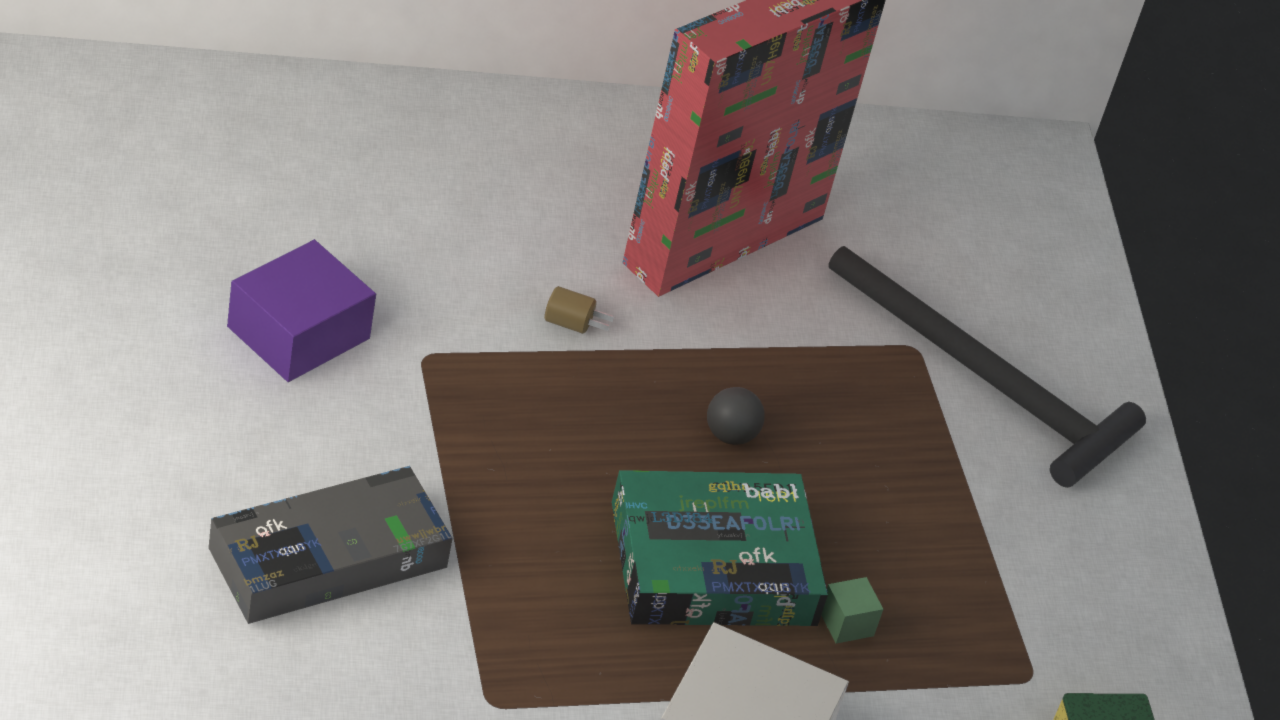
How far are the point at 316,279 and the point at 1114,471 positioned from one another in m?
0.710

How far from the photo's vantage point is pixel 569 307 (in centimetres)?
251.6

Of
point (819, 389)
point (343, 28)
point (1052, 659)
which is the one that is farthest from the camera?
point (343, 28)

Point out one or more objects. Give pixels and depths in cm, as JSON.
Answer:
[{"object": "cube", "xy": [851, 610], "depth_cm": 231.2}]

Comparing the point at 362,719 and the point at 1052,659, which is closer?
the point at 362,719

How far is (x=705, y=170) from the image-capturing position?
2.494 meters

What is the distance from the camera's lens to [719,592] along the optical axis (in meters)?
2.293

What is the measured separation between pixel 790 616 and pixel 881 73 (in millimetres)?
685

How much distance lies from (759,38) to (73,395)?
64.1cm

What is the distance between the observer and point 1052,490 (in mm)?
2494

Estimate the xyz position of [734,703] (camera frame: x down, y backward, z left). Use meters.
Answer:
(0.261, -2.202, -0.072)

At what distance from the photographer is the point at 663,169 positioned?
2.503m

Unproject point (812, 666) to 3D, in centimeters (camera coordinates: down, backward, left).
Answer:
(23.7, -224.1, -13.3)

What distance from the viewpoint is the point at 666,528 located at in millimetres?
2332

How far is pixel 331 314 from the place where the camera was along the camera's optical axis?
2.418 meters

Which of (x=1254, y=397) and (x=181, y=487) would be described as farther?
(x=1254, y=397)

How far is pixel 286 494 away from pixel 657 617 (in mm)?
317

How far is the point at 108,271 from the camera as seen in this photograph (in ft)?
8.165
